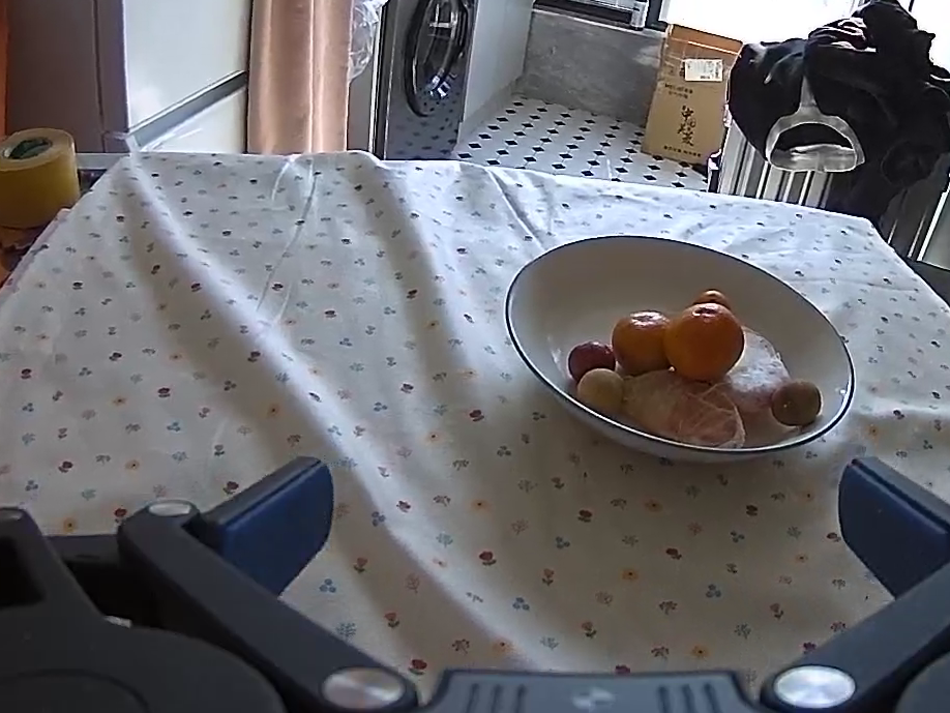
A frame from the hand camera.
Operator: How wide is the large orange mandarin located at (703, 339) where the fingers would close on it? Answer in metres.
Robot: 0.043 m
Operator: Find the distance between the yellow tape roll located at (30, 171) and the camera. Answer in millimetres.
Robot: 445 mm
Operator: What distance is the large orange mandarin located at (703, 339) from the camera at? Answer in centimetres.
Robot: 40.1 cm
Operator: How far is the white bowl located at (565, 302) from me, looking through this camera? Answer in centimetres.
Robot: 47.4 cm
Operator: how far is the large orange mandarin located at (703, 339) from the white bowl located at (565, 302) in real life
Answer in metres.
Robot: 0.106 m
